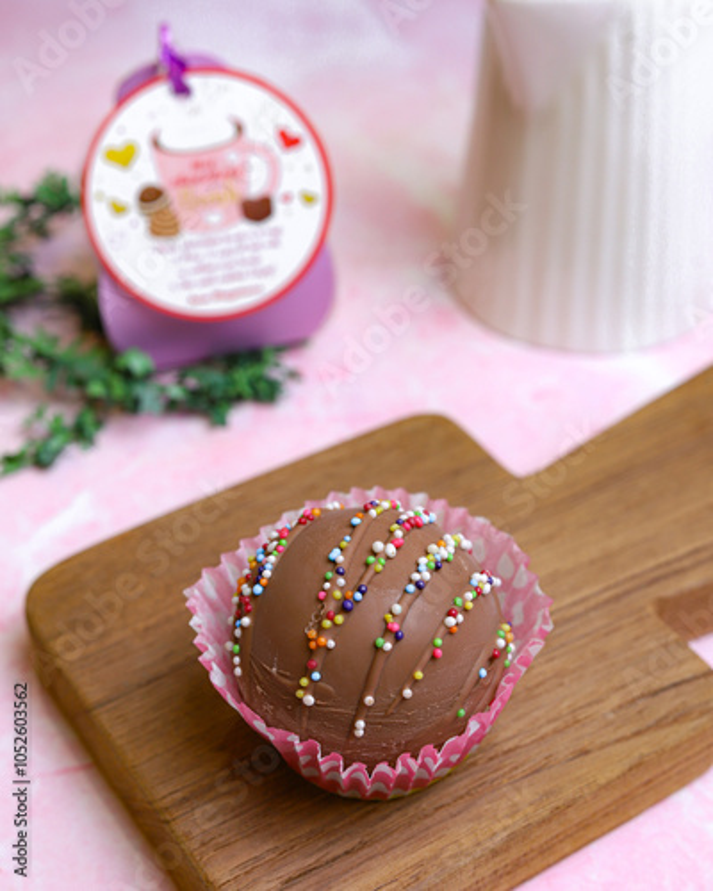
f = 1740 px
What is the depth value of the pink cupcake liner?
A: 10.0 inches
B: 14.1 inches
B
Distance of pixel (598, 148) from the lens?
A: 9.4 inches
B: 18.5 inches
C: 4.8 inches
B
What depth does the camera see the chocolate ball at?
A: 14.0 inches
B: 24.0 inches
A
